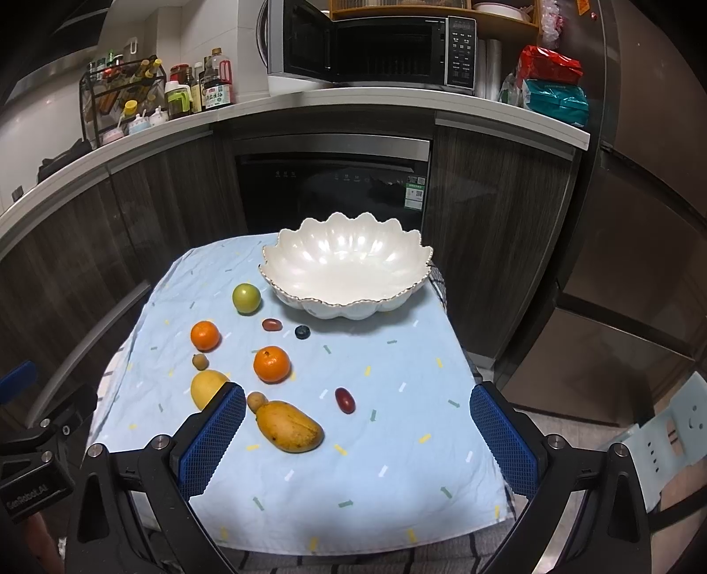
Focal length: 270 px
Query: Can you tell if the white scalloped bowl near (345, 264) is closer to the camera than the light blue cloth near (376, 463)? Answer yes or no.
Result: No.
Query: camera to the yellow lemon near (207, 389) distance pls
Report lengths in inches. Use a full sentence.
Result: The range from the camera to the yellow lemon near (207, 389) is 10.4 inches.
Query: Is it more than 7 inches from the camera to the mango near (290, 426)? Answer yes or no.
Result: Yes.
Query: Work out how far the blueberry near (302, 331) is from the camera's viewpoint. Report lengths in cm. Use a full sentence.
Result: From the lens, the blueberry near (302, 331) is about 38.7 centimeters away.
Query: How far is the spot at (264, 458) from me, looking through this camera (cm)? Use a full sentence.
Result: Relative to the camera, the spot at (264, 458) sits at a depth of 25.0 centimeters.
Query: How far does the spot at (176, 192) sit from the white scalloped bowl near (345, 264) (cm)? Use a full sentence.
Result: As the crow flies, the white scalloped bowl near (345, 264) to the spot at (176, 192) is 55.3 centimeters.
